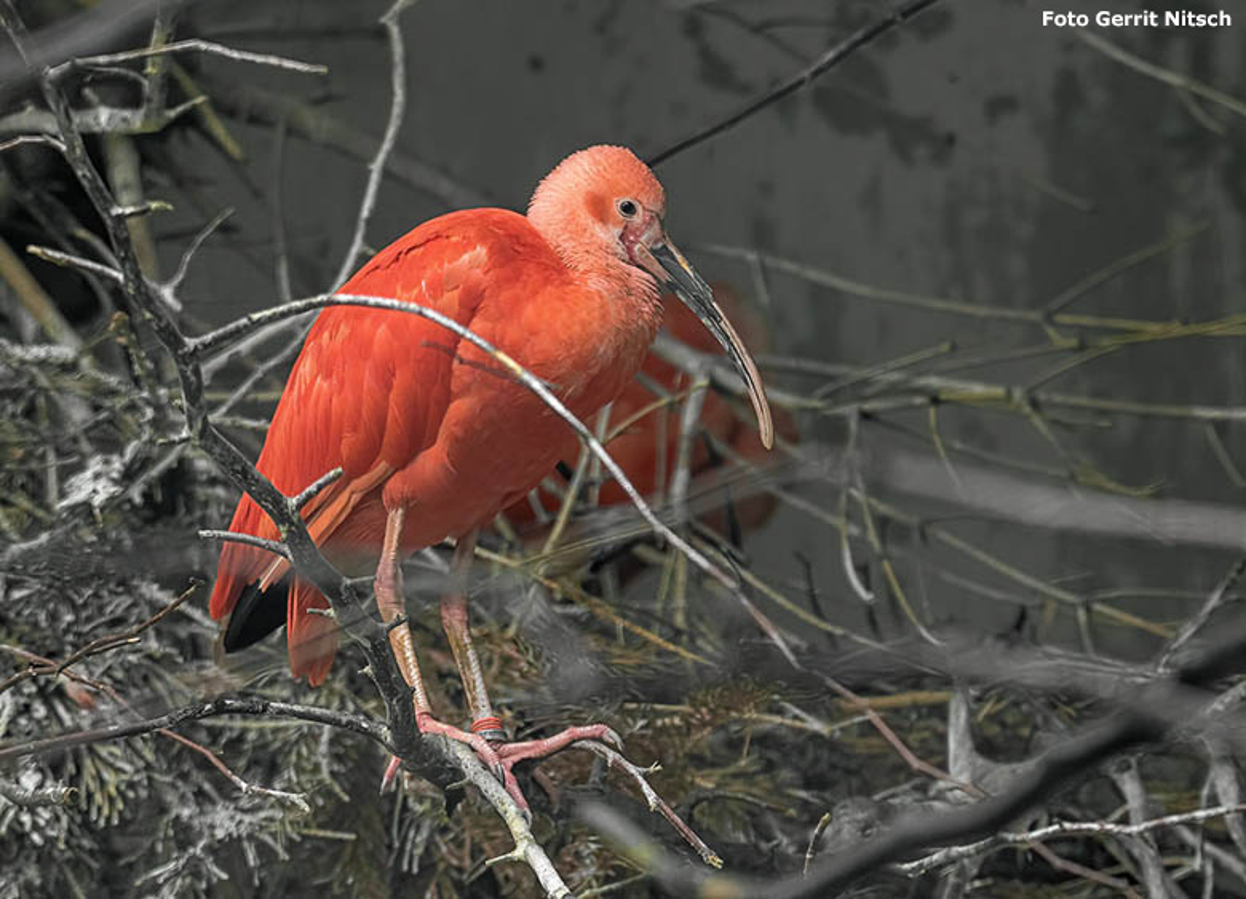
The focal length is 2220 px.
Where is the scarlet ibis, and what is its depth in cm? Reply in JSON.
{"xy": [460, 409], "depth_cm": 125.5}
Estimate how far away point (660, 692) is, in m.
1.494
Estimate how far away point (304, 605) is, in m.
1.350
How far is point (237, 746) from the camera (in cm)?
163.5
